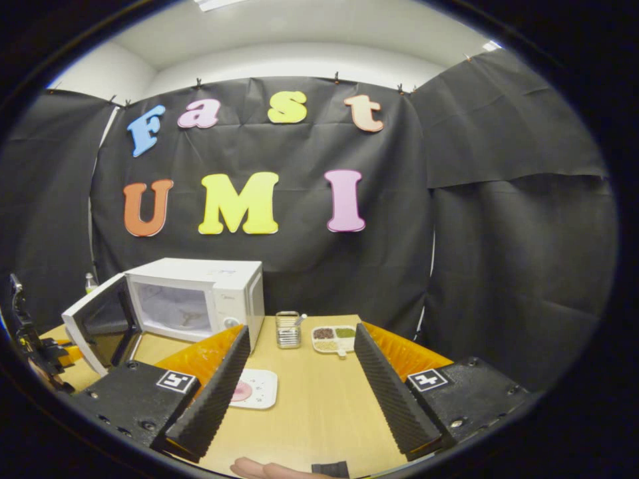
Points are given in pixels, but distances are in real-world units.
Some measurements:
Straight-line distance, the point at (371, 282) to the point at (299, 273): 38.9 cm.
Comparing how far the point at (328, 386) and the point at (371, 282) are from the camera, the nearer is the point at (328, 386).
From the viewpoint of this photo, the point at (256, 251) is 101.5 cm away.
